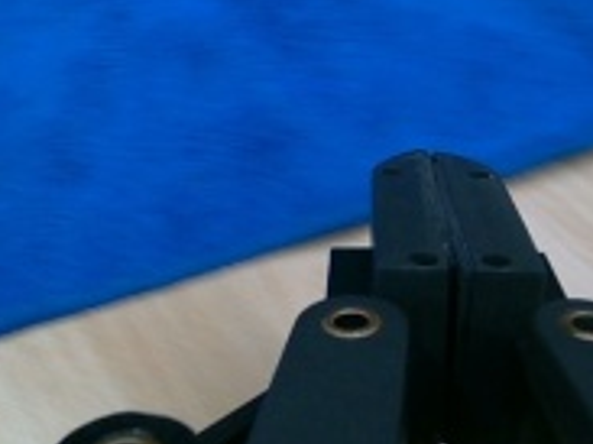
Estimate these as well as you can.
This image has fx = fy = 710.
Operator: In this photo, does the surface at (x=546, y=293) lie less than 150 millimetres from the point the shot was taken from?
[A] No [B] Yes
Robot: [B]
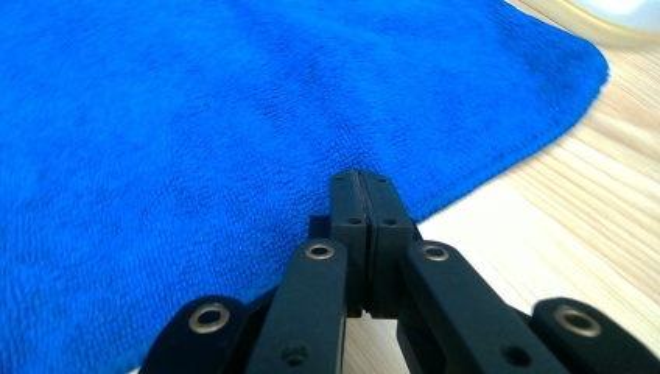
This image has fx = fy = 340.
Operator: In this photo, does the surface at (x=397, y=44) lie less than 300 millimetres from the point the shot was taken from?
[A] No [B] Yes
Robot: [B]
